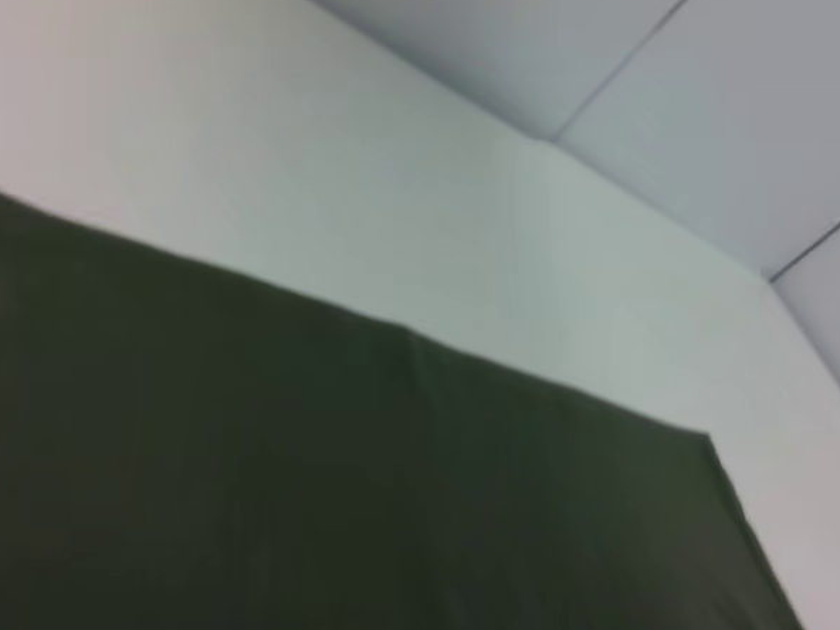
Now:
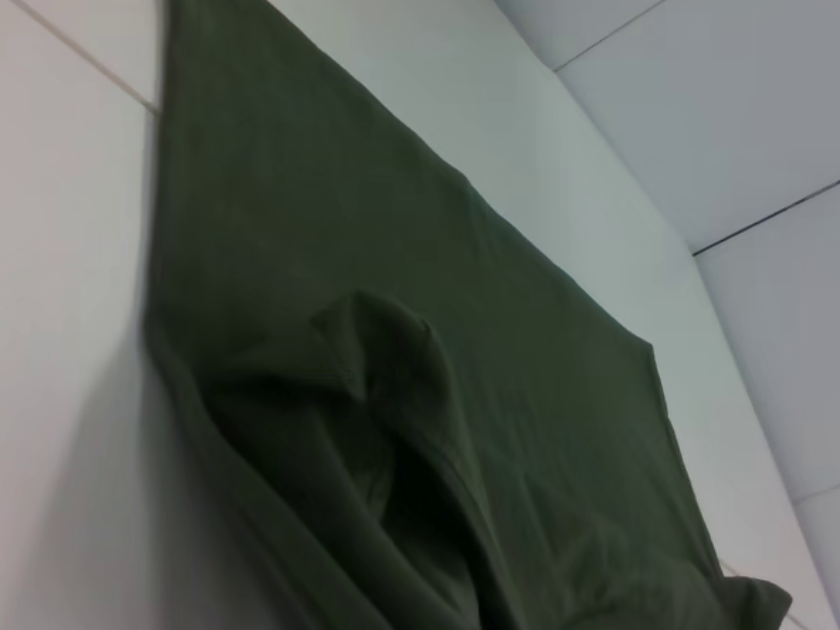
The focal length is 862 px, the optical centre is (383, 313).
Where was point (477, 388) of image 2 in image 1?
[431, 607]
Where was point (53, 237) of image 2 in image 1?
out of view
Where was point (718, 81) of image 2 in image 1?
[733, 99]
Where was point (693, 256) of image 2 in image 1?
[769, 282]
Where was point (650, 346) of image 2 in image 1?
[706, 436]
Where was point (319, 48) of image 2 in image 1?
[187, 246]
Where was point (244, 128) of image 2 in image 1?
[52, 398]
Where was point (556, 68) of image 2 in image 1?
[550, 137]
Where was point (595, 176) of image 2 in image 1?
[614, 241]
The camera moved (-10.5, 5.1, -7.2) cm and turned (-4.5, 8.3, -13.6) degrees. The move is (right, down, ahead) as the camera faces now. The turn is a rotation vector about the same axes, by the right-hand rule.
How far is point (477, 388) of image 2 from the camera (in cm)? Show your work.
Same point in image 1: (431, 607)
Lens distortion: small
With the camera's turn undone = (431, 607) rotated by (4.5, -8.3, 13.6) degrees = (246, 524)
Parallax in x = 246 - 477 = -231 px
Pixels from centre = 246 - 383 = -137 px
Depth = (focal length * move right - pixels from centre * move ahead) / parallax = (862 * (-10.5) - (-137) * (-7.2)) / (-231) = (-9051 - 986.4) / (-231) = -10037.4 / (-231) = 43.5 cm
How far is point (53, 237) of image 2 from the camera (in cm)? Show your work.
Same point in image 1: out of view, so can't triangulate
Depth: about 25.3 cm
